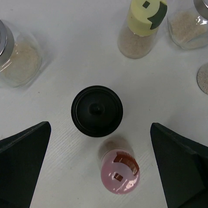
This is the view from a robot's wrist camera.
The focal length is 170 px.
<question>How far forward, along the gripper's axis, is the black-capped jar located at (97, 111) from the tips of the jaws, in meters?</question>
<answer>around 0.036 m</answer>
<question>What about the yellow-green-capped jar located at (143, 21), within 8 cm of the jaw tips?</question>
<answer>no</answer>
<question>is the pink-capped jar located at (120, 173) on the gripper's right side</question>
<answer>yes</answer>
